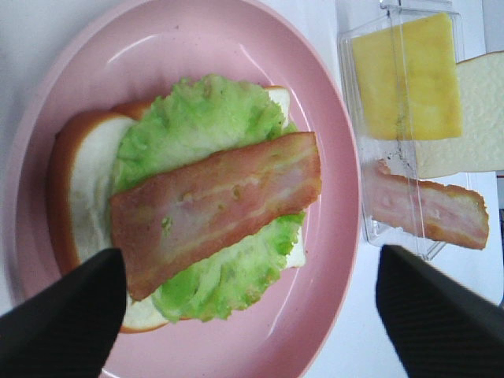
- How far forward along the tool axis does the bacon strip @ (453,212) sit relative to the gripper's fingertips (centimetres)? Just the number.
= 13.6
- is it lined up with the sandwich @ (217,124) within 2 centimetres or not
= nope
- Which side of the fingers is the bacon strip @ (453,212) on, and how far over (centimetres)? Just the number. Count right as positive.
= 14.1
- Along the gripper's pointing direction, would the ham slice @ (190,212) lie beyond a 2 centimetres advance?
= yep
- How far away along the pointing direction is the sandwich @ (217,124) from the gripper fingertips (centimetres)? Just the number.
= 7.7
- 4 centimetres forward along the gripper axis — would that still leave it short of the round pink plate @ (128,57)?
= yep
